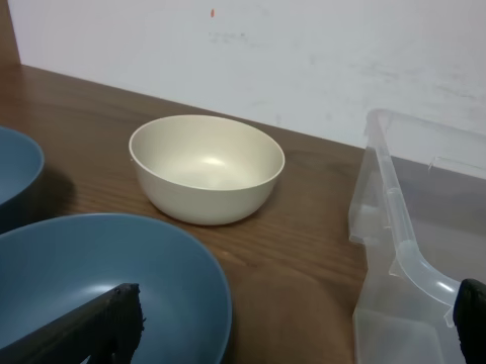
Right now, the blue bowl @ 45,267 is 22.8 cm from the gripper tips.
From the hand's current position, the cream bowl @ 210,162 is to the left.
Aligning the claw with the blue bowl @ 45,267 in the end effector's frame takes 17.8 cm to the left and 8.6 cm down.
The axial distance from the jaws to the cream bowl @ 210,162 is 34.2 cm.
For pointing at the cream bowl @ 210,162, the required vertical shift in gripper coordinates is down.
